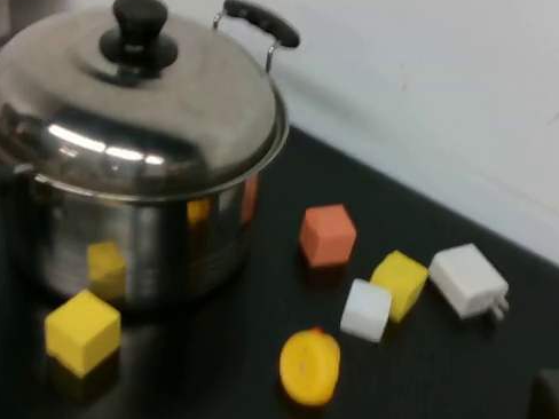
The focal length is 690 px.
[request] Distance between the pot @ (124, 247) and the surface at (113, 204) please
[reply] 5.0 cm
[request] Compute the depth of the pot @ (124, 247) in camera coordinates.
[reply] 48.3 cm
[request] Who's farther from the camera here, the surface at (380, 287) or the surface at (262, 167)?
[reply] the surface at (380, 287)
[request] Distance from camera to the surface at (113, 204): does it exceed 91 cm? Yes or no?
[reply] no
[request] Please report the distance between the lens and the surface at (321, 85).
[reply] 75.2 cm
[request] Is the surface at (521, 395) farther from the camera than the surface at (181, 170), or is it the other way around?
[reply] the surface at (521, 395)
